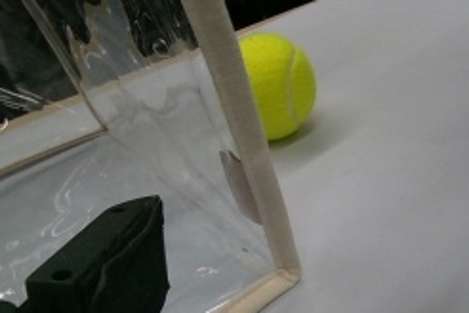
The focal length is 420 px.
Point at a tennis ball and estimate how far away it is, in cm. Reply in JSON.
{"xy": [277, 63], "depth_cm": 24.5}
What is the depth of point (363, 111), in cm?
30.0
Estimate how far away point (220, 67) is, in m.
0.129
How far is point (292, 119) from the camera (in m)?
0.264
